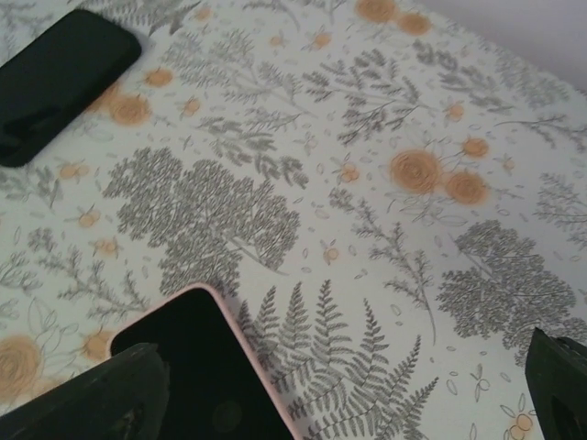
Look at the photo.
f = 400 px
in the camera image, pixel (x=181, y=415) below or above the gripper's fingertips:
Below
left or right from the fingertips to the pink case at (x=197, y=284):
Left
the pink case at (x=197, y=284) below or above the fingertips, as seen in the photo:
Above
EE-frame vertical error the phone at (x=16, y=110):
Up by 2.0 centimeters
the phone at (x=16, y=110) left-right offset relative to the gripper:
Left by 27.0 centimeters
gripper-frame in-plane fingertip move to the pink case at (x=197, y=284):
Left by 10.4 centimeters; down by 7.6 centimeters
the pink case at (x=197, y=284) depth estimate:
26.0 centimeters
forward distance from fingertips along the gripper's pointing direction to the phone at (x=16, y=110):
23.9 centimeters
